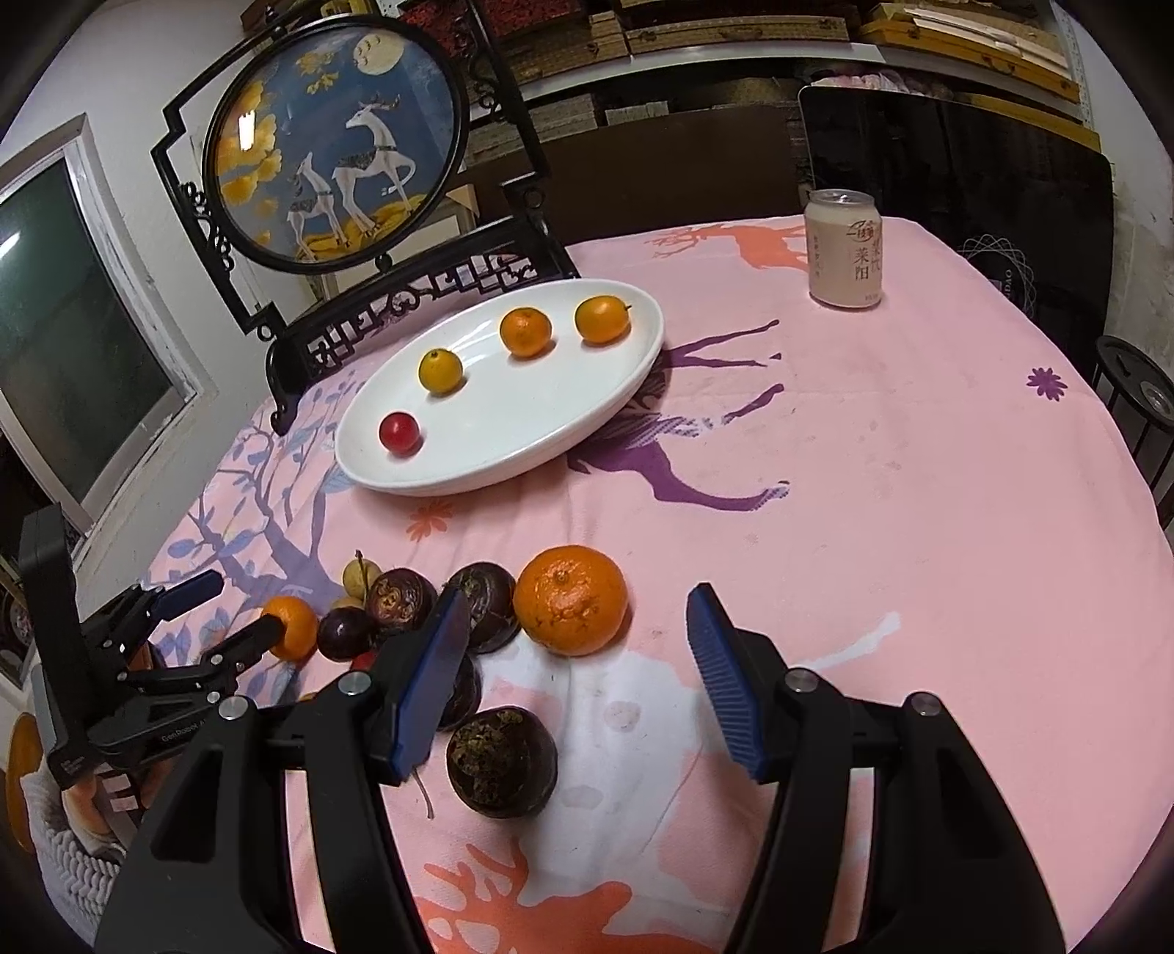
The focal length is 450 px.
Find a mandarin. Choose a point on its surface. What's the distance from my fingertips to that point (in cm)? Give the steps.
Where the fingertips would meet: at (584, 603), depth ≈ 12.9 cm
Mandarin: at (571, 600), depth ≈ 16.3 cm
Forward = object depth − fingertip depth = 16.3 − 12.9 = 3.4 cm
Right of the fingertips ≈ -0.5 cm
Down from the fingertips ≈ 0.8 cm
Straight-line distance = √(forward² + right² + down²) = √(3.4² + (-0.5)² + 0.8²) = 3.5 cm
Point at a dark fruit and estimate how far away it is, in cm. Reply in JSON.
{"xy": [501, 758], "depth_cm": 13.3}
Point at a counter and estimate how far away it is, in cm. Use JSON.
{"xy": [918, 470], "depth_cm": 18.1}
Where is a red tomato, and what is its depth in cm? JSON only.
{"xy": [400, 431], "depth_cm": 29.1}
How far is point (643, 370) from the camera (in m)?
0.243
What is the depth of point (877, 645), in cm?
13.8
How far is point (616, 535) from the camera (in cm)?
21.6
